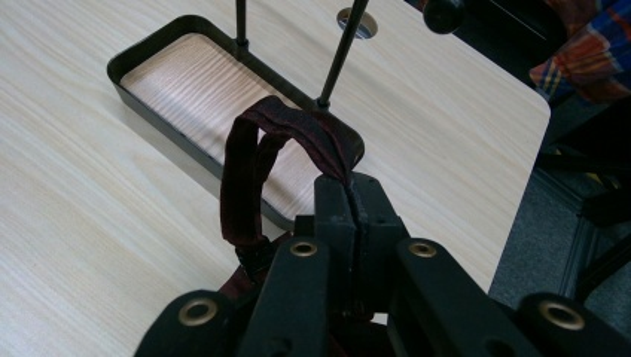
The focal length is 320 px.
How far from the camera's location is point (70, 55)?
10.82 inches

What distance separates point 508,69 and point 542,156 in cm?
40.7

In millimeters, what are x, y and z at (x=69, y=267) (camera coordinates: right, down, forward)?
(-164, 59, 214)

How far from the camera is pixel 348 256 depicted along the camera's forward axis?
8.0cm

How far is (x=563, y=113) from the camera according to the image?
1.33m

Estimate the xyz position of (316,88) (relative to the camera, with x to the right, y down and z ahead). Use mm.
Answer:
(1, -89, 322)

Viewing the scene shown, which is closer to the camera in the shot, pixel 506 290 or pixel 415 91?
pixel 415 91

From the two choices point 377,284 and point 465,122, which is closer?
point 377,284

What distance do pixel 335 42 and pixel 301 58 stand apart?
4.9 cm

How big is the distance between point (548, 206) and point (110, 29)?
1.36 metres

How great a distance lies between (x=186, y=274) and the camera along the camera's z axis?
22.8cm

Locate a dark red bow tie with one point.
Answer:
(304, 124)

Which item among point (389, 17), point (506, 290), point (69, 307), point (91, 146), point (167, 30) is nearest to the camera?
point (69, 307)

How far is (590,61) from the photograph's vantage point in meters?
0.73

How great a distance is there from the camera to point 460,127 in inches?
13.61

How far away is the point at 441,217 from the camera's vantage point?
295 mm

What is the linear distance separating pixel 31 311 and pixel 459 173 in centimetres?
35.2

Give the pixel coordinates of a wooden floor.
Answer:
(194,82)

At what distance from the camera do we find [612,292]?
3.521ft
